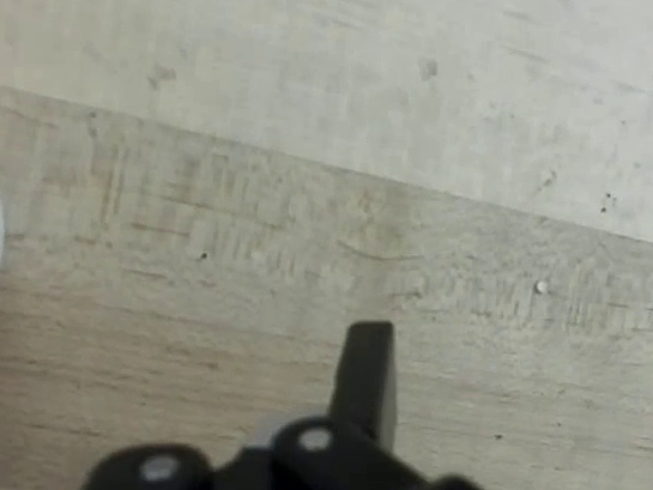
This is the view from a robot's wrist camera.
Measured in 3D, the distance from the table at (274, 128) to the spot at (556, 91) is 80 mm.
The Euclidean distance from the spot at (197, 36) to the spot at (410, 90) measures 56 mm.
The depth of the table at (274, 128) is 231 mm.
